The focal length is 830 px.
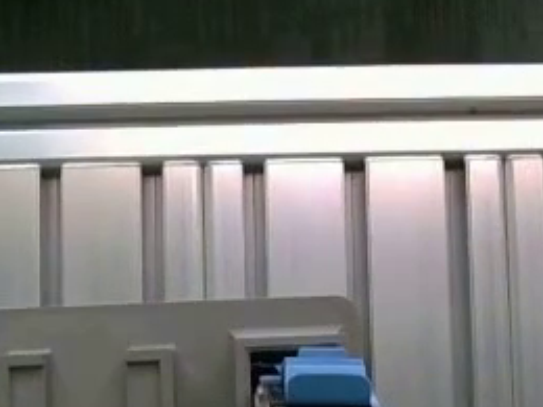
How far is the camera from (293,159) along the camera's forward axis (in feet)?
1.078

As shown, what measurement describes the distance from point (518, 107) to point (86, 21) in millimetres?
967

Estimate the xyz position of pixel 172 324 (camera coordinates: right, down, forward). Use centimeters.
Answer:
(-3.7, 4.6, 30.9)

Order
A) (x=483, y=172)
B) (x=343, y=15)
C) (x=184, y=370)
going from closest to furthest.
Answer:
(x=184, y=370) < (x=483, y=172) < (x=343, y=15)

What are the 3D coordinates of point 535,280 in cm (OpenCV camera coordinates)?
(10.4, 3.1, 32.3)

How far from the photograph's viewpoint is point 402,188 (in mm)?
327

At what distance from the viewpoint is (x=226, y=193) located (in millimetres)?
325

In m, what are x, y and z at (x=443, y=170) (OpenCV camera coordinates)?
(0.069, -0.013, 0.333)

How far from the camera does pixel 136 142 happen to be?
328mm

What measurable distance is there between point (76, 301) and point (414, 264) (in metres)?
0.132

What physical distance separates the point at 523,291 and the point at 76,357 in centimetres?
17.4

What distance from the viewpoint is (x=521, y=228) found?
325 mm

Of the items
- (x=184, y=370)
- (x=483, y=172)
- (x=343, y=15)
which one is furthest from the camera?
(x=343, y=15)

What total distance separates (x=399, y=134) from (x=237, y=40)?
2.961 ft

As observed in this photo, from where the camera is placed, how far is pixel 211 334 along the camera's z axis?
0.309 m

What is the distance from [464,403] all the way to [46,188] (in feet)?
0.605

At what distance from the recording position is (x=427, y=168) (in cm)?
32.9

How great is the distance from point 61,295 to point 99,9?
95.6 centimetres

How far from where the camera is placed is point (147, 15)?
3.963 feet

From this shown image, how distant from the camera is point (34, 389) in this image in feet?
0.975

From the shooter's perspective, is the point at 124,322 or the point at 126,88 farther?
the point at 126,88

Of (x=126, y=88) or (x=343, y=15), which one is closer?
(x=126, y=88)
